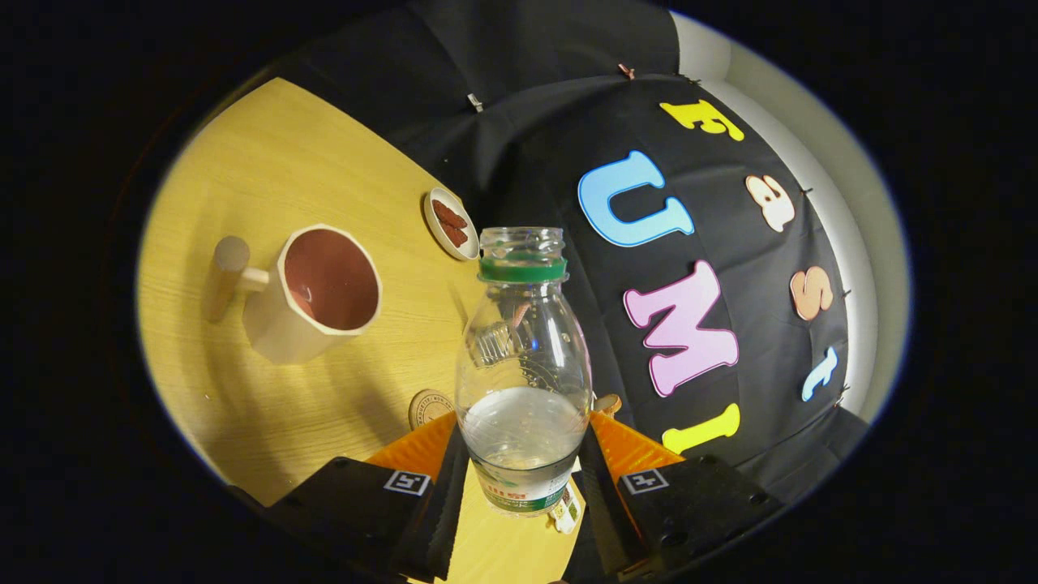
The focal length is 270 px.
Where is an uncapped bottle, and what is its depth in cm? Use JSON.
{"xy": [523, 365], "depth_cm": 9.0}
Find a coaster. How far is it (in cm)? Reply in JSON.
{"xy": [429, 407], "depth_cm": 31.9}
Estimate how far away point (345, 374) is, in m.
0.226
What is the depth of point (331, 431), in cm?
16.9
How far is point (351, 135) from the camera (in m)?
0.350
